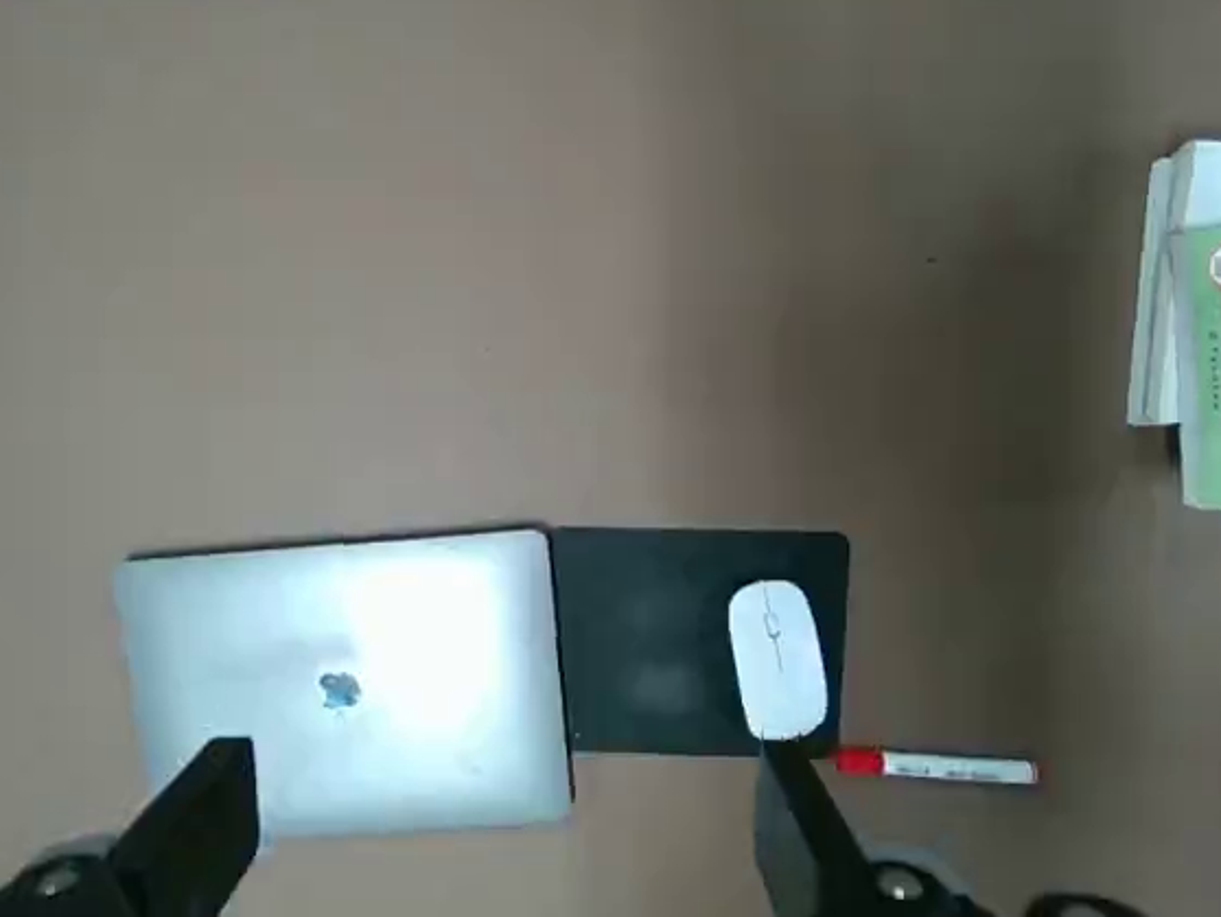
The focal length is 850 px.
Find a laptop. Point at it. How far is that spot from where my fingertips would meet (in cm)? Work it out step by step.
Where the fingertips would meet: at (512, 749), depth ≈ 15.6 cm
Laptop: at (386, 670), depth ≈ 59.2 cm
Forward = object depth − fingertip depth = 59.2 − 15.6 = 43.6 cm
Right of the fingertips ≈ -11.1 cm
Down from the fingertips ≈ 8.7 cm
Total distance = √(forward² + right² + down²) = √(43.6² + (-11.1)² + 8.7²) = 45.8 cm
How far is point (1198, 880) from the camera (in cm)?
60.6
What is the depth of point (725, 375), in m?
0.573
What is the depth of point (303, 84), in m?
0.557
